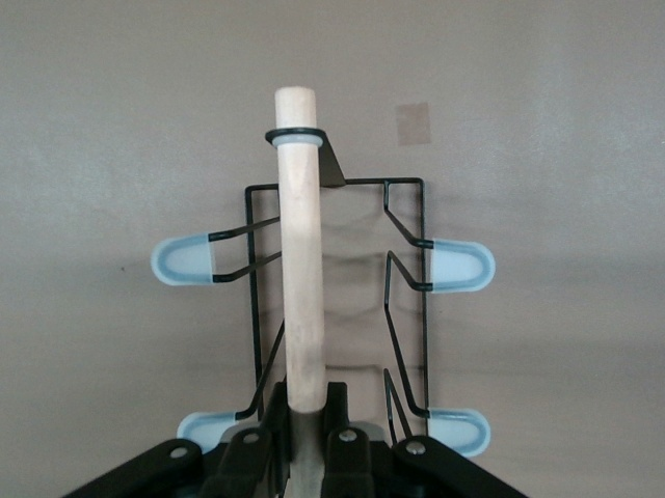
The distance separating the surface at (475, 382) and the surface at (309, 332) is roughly 22 centimetres.
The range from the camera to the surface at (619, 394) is 30 centimetres.
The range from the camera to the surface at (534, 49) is 28 centimetres.
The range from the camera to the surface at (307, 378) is 13 centimetres.
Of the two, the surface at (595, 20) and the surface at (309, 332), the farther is the surface at (595, 20).
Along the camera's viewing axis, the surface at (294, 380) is 13 centimetres out.
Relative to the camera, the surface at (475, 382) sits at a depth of 31 centimetres.
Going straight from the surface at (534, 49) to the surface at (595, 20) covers 4 centimetres.
